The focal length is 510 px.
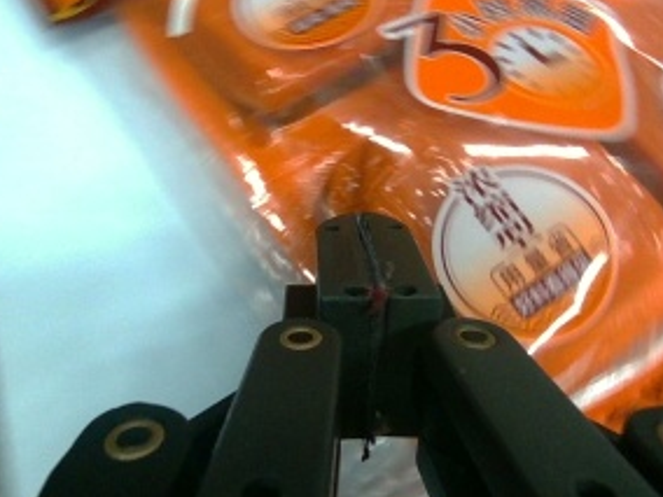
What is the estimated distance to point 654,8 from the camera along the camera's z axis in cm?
16.2

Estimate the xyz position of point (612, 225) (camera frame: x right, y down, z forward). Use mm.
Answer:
(67, -6, 123)

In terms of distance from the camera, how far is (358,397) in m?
0.081

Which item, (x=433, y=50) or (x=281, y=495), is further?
(x=433, y=50)

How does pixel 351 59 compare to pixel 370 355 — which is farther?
pixel 351 59

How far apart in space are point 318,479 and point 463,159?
93 mm

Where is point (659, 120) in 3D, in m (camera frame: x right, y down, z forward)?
(0.089, -0.035, 0.141)

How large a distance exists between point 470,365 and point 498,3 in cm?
13.1

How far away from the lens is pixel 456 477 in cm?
6.8

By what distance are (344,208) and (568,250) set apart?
5.2 centimetres

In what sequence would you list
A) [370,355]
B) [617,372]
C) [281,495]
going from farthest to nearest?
[617,372]
[370,355]
[281,495]

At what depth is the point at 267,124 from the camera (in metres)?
0.130

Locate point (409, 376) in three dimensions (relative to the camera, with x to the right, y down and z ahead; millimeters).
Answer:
(12, 20, 80)

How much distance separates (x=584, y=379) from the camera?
0.349ft

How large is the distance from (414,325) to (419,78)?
0.282ft

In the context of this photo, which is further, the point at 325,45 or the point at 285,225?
the point at 325,45

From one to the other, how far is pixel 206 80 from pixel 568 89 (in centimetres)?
10.0

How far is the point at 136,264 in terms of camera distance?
0.128 m

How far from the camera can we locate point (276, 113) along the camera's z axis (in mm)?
132

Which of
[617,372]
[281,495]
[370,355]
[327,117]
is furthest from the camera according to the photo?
[327,117]

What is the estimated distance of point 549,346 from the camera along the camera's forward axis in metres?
0.108

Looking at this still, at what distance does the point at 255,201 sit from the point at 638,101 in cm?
11.1

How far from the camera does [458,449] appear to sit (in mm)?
68
